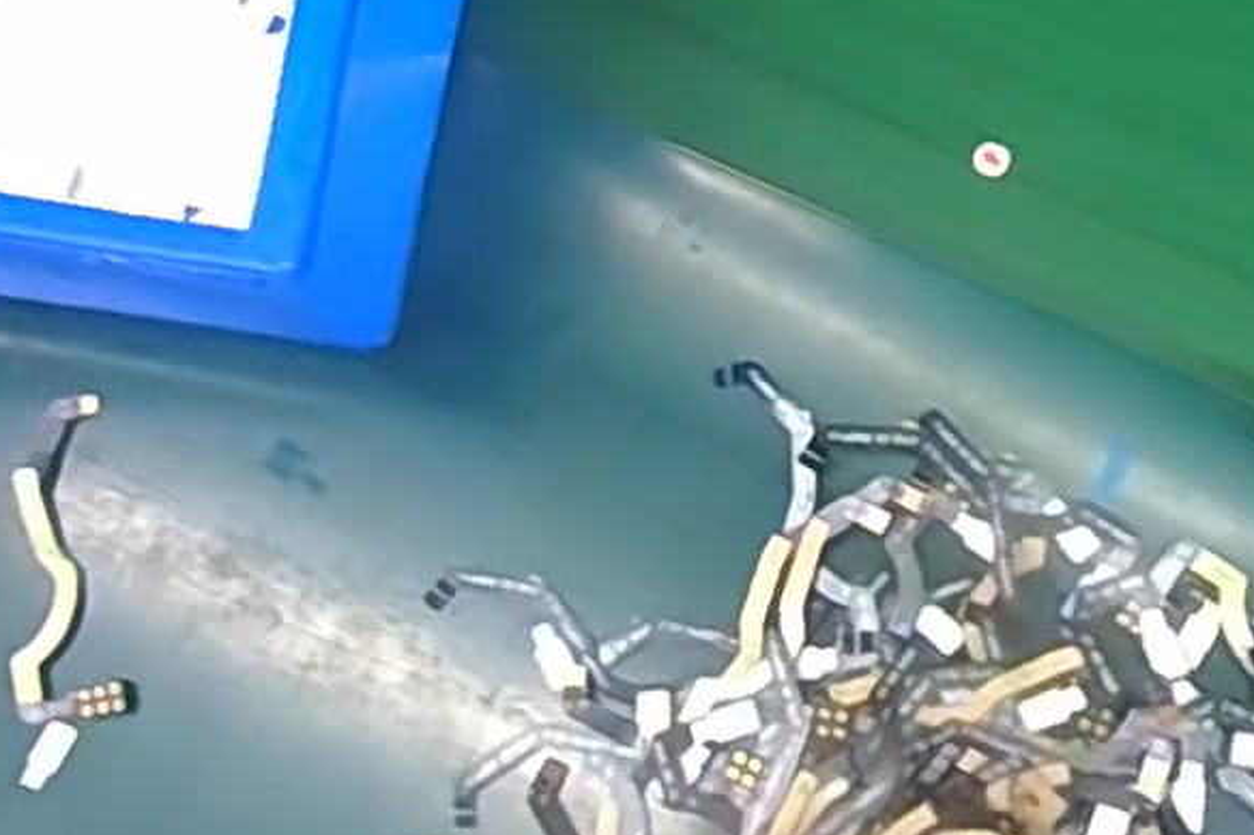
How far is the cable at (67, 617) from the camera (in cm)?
25.2
